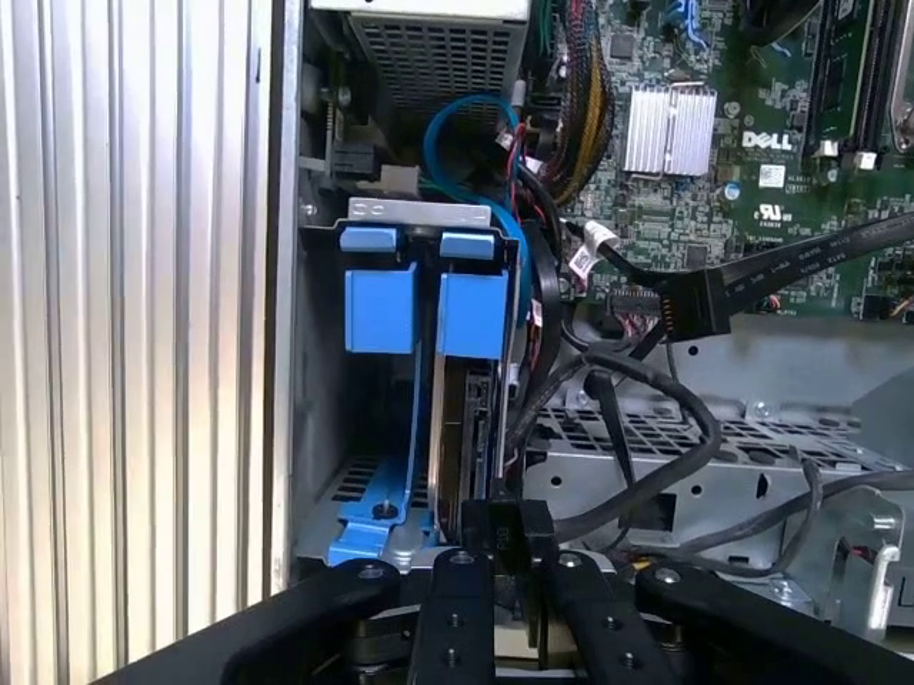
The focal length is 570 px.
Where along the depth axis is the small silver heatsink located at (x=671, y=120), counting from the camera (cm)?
28.9 cm

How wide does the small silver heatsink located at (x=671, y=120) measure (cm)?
4.3 cm

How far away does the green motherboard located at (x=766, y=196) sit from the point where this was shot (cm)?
30.0 cm

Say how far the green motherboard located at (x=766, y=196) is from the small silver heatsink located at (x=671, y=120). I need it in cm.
6.7 cm

